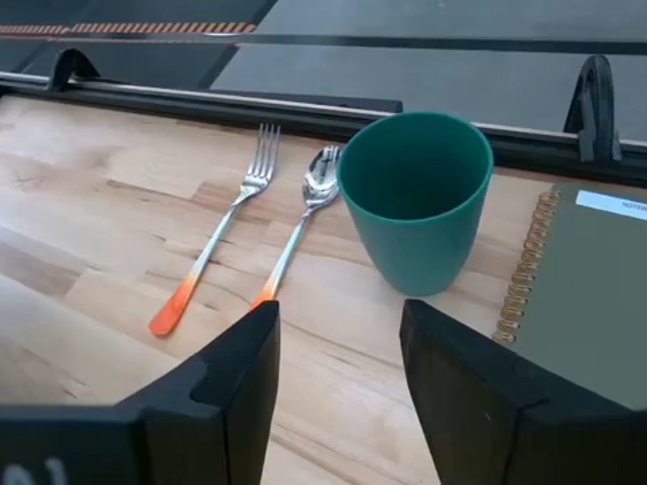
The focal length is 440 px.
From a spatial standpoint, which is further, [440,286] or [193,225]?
[193,225]

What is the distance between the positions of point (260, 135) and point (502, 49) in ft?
5.32

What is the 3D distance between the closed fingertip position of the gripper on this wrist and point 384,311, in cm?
19.1

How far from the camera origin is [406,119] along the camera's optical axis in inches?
9.69

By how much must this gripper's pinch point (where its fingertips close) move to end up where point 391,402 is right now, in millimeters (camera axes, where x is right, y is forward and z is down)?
(35, 152, 76)

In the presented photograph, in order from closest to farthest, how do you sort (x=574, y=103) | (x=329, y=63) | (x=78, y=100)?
(x=574, y=103), (x=78, y=100), (x=329, y=63)

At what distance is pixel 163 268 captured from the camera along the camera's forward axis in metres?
0.36

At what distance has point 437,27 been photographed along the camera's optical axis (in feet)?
6.19

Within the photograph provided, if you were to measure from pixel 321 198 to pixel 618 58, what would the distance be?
168.4 centimetres

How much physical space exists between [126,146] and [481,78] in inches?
59.48

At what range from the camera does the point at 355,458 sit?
0.816 ft

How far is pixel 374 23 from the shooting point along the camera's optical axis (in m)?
2.02

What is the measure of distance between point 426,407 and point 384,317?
206 mm

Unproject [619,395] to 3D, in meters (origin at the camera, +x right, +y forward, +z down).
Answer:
(0.154, 0.233, 0.080)

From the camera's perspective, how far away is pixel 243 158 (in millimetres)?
415

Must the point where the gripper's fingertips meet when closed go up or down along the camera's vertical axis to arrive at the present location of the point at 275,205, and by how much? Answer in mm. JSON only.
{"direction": "up", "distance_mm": 51}

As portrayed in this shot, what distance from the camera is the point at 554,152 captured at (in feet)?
1.05

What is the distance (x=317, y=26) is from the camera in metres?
2.12

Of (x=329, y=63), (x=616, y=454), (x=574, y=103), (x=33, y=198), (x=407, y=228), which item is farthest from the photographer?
(x=329, y=63)

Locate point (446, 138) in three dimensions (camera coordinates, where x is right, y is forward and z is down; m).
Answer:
(0.068, 0.247, -0.058)

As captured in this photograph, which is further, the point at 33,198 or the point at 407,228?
the point at 33,198

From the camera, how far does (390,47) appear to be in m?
1.89

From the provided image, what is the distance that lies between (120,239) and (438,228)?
11.77 inches

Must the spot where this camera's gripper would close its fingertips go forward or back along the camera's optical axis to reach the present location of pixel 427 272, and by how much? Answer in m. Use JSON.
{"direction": "forward", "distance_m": 0.152}

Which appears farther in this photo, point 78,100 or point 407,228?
point 78,100

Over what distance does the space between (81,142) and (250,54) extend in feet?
5.78

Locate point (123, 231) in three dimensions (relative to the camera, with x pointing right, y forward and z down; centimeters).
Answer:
(-18.6, 39.6, -1.1)
